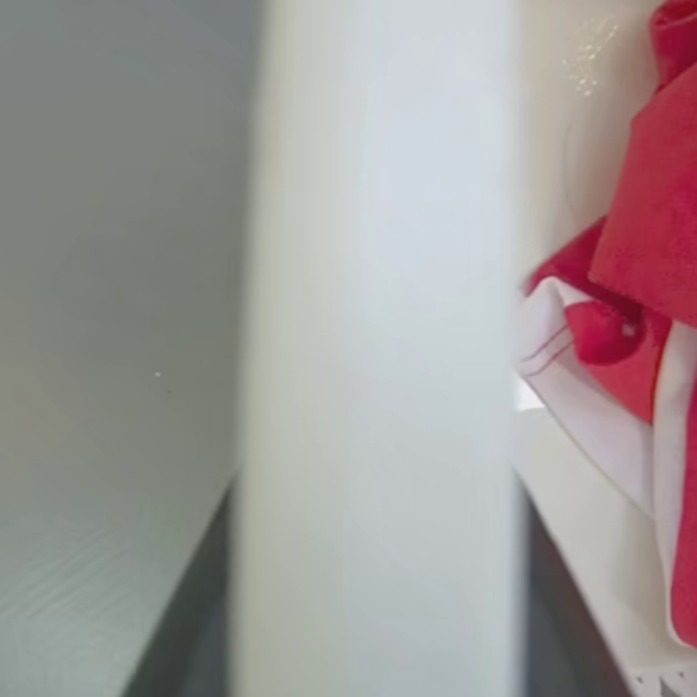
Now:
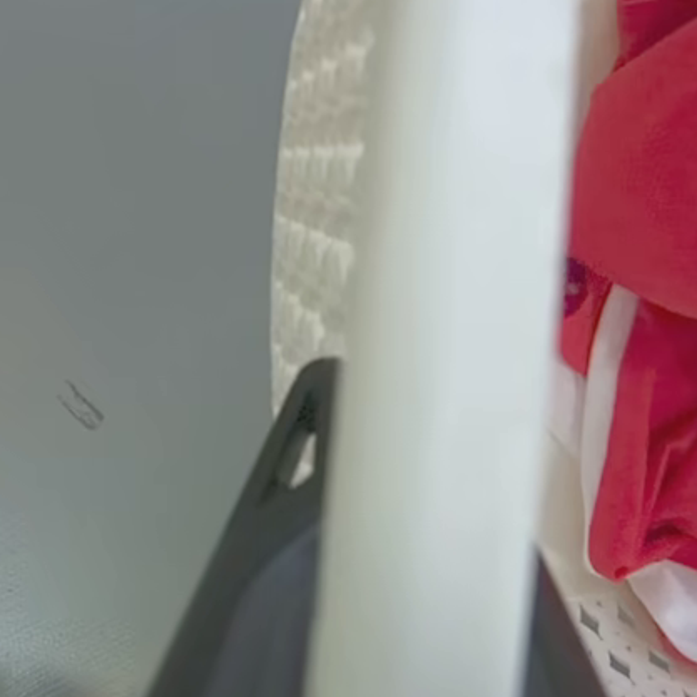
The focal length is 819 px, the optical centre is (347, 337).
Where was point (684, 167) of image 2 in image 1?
moved
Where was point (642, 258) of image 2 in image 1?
moved
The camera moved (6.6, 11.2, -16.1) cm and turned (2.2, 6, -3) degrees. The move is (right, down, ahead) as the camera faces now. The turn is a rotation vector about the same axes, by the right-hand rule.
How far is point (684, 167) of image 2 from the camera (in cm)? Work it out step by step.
In image 1: it moved, so can't triangulate
Estimated depth ≈ 16.5 cm
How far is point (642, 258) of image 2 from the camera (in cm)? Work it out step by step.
In image 1: it moved, so can't triangulate
Estimated depth ≈ 17.3 cm
